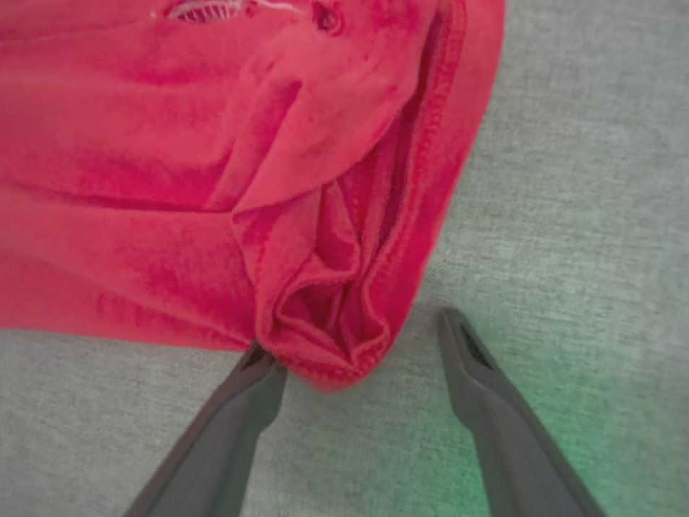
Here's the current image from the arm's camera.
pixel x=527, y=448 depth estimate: 6.5 cm.
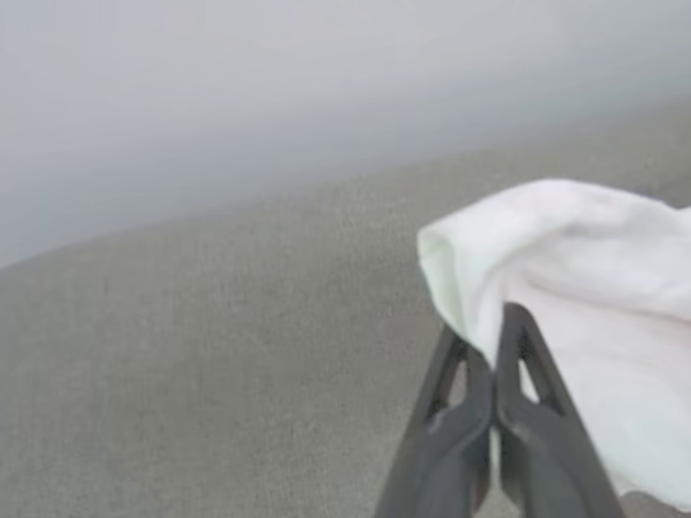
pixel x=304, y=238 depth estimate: 43.3 cm.
